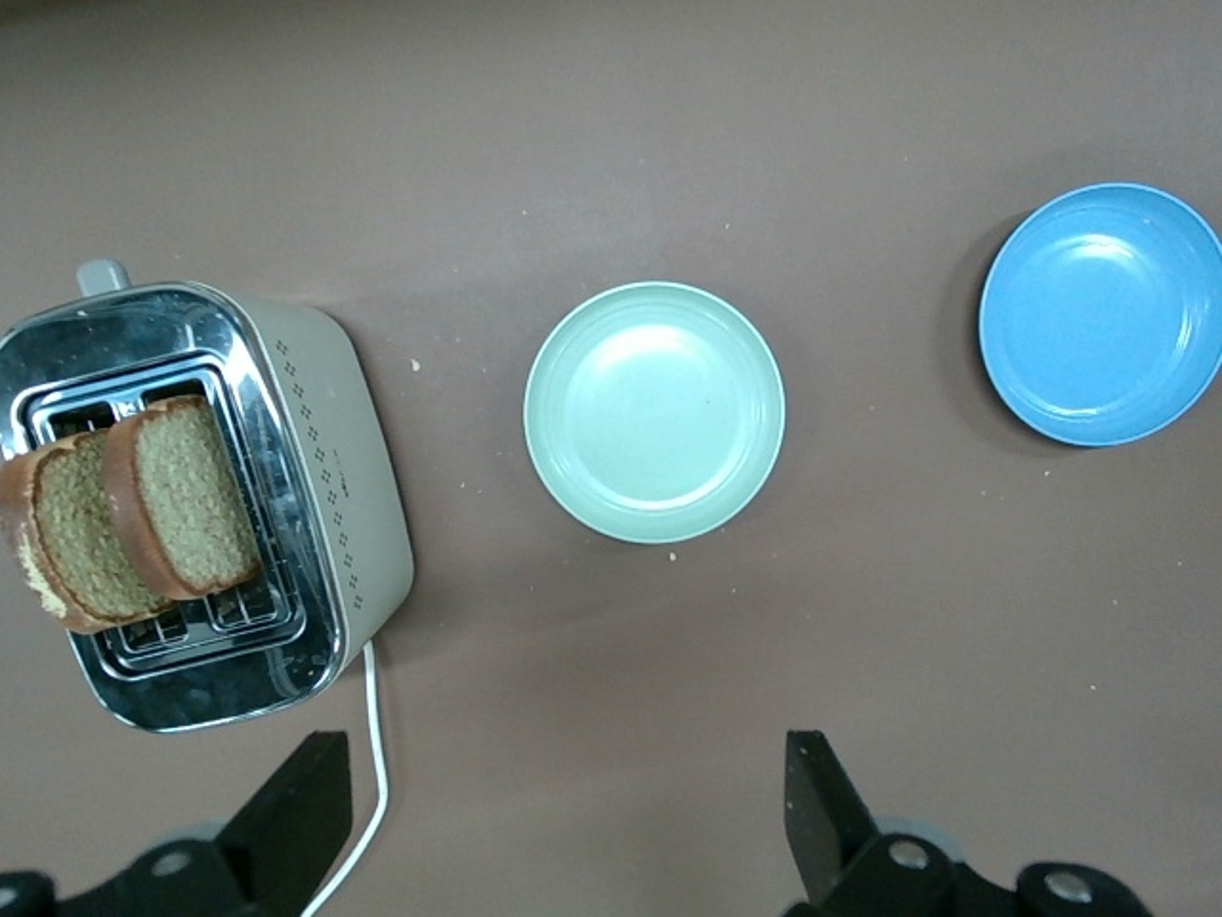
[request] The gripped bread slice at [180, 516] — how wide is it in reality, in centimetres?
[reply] About 6.4 cm, judging by the image.
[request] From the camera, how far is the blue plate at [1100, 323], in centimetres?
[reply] 57.6 cm, roughly.
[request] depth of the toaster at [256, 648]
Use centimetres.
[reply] It's roughly 41.8 cm from the lens.
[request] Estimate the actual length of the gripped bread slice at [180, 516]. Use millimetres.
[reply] I'd put the gripped bread slice at [180, 516] at 100 mm.
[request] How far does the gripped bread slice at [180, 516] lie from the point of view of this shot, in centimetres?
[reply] It's 38.3 cm away.
